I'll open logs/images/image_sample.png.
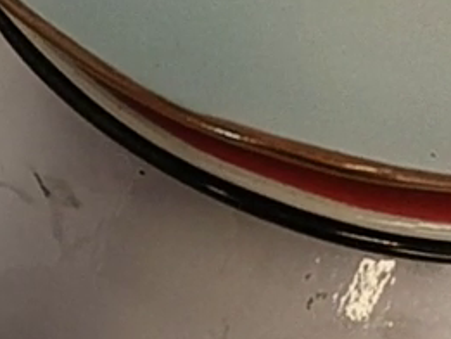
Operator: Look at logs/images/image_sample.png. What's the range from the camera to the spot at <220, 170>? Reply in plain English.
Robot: The spot at <220, 170> sits 0.097 metres from the camera.
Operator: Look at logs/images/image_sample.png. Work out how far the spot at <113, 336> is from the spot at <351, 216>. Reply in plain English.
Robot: From the spot at <113, 336> to the spot at <351, 216> it is 0.066 metres.
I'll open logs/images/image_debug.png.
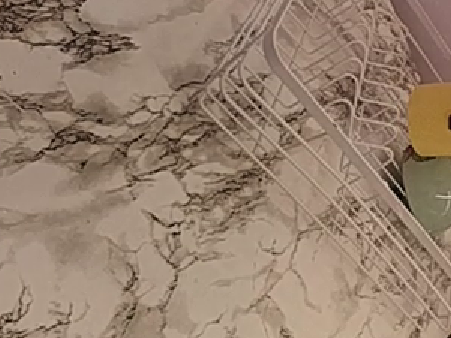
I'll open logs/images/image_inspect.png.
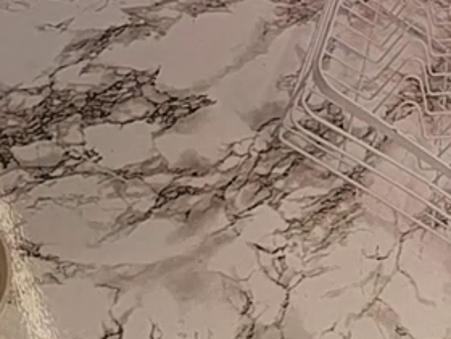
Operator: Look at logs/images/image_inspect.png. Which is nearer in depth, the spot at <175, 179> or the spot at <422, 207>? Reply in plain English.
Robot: Of the spot at <175, 179> and the spot at <422, 207>, the one in front from the camera's view is the spot at <175, 179>.
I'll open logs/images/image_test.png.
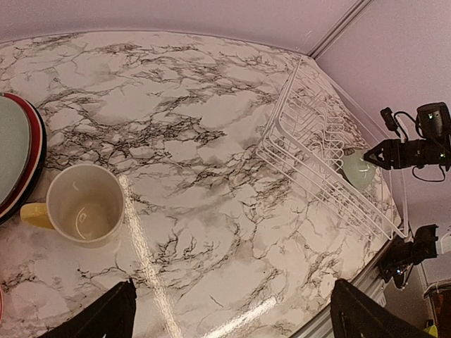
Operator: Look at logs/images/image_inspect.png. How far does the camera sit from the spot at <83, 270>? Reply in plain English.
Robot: From the lens, the spot at <83, 270> is about 0.367 metres away.
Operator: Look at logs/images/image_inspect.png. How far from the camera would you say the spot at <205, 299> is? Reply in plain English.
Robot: The spot at <205, 299> has a depth from the camera of 0.394 metres.
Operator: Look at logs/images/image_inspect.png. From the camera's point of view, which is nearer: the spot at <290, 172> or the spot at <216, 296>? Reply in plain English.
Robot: Of the spot at <290, 172> and the spot at <216, 296>, nearest the camera position is the spot at <216, 296>.
